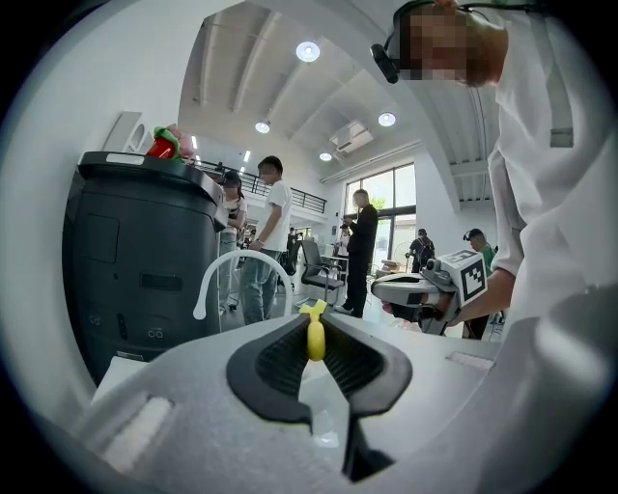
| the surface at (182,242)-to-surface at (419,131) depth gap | 0.91 m. |
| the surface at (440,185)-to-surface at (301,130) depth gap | 1.77 m. |
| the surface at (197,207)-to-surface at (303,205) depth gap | 6.30 m. |
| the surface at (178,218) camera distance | 0.32 m. |
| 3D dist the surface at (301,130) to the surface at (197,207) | 6.14 m. |
